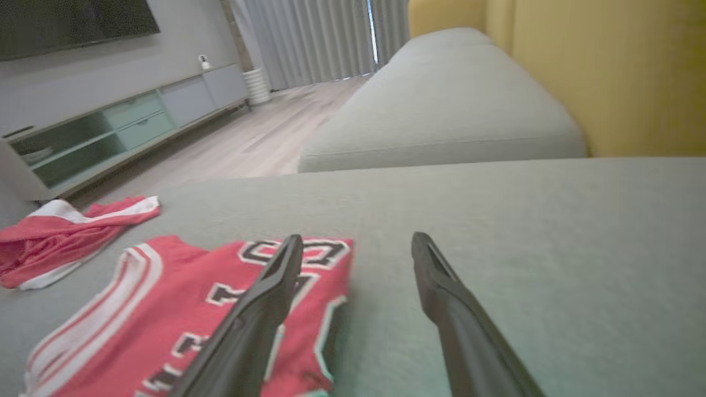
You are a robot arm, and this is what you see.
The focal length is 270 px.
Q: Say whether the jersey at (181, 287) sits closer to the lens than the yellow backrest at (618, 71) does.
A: Yep
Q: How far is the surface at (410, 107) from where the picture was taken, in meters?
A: About 0.588 meters
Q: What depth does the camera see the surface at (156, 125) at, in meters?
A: About 2.041 meters
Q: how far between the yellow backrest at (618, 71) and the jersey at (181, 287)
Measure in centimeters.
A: About 60.4 centimeters
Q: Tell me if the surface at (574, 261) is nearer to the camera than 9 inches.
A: Yep
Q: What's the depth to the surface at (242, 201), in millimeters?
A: About 361 millimeters
